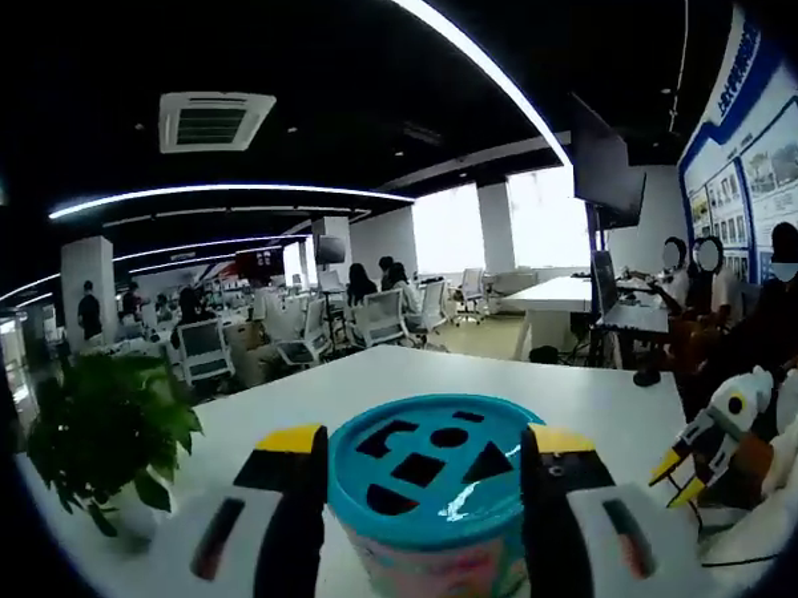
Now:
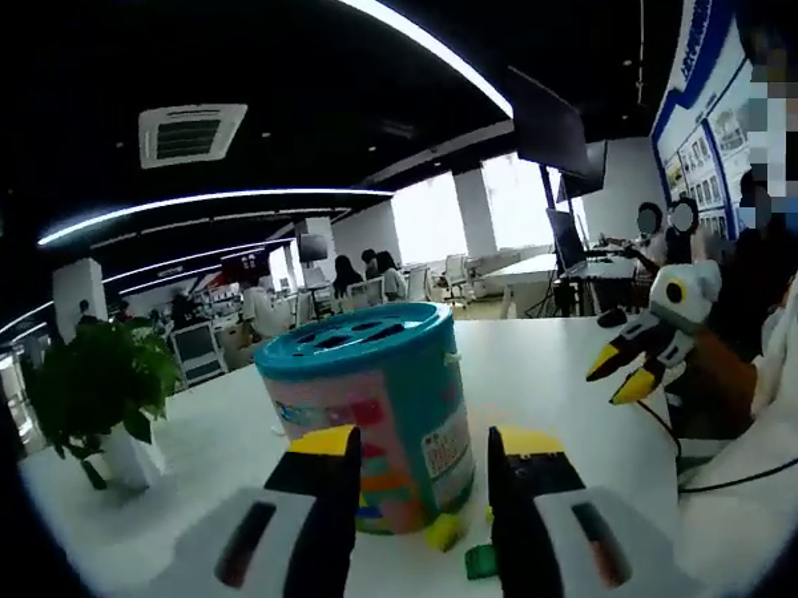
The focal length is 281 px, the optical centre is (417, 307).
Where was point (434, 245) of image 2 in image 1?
[451, 255]
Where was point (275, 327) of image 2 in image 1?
[285, 331]
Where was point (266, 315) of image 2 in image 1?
[276, 317]
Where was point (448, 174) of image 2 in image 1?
[472, 186]
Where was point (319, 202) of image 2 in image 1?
[339, 202]
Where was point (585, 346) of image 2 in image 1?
[622, 409]
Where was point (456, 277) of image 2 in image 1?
[472, 291]
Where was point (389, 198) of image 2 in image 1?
[410, 204]
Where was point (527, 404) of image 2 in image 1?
hidden
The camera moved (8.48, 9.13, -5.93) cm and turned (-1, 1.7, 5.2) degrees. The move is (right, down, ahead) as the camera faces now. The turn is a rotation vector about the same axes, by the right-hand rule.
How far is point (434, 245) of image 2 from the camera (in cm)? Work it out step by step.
Match in image 1: (451, 255)
Lens distortion: small
Corrected for the turn = (451, 255) rotated by (1, -1.7, -5.2) degrees = (438, 248)
Parallax in x = 438 − 434 = 4 px, too small to triangulate
Depth ≈ 554.2 cm
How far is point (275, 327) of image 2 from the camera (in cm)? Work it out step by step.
Match in image 1: (285, 331)
Lens distortion: too large to triangulate
Depth ≈ 242.3 cm
